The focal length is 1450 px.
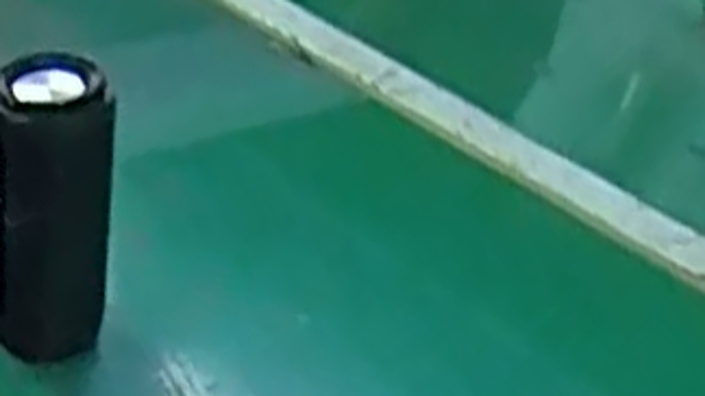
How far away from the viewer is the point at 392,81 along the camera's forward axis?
104.0cm

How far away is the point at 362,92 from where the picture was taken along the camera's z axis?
101.9 centimetres

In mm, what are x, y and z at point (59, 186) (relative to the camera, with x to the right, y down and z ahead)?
(-137, -6, 669)

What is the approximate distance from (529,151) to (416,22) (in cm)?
65.9

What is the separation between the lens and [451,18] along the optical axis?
1613 millimetres

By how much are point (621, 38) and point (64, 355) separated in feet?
2.948

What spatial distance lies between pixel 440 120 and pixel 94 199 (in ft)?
1.242

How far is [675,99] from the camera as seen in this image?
1440mm

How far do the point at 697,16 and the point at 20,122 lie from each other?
918mm

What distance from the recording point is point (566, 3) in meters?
1.509

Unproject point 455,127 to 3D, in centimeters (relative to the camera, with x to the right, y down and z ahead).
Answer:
(7.0, -4.9, 101.0)

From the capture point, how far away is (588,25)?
149.8 cm

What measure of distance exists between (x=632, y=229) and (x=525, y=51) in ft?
2.136

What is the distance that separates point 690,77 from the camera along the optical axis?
4.689 feet

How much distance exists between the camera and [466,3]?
5.226ft

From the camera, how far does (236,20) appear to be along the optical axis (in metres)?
1.062

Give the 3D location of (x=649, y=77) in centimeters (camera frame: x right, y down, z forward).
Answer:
(28.8, -11.8, 145.7)
